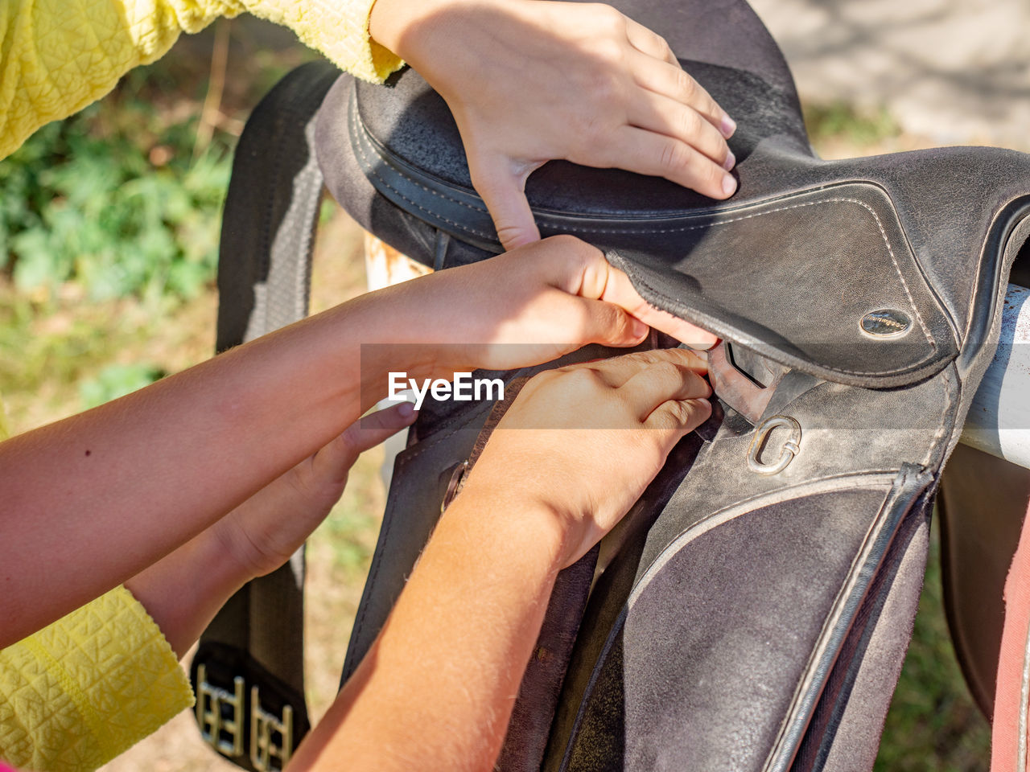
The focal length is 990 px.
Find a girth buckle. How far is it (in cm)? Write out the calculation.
Position in the image: (216, 716)
Opposite edges: (202, 665), (231, 756)
Size in the image = sqrt((231 - 202)^2 + (756 - 665)^2) = 96 px
Actual size ≈ 4.8 cm
Distance from the camera = focal length * actual size / size in the image = 990 * 4.8 / 96 = 49.5 cm
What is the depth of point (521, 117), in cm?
36.2
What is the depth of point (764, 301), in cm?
31.2
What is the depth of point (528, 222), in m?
0.36
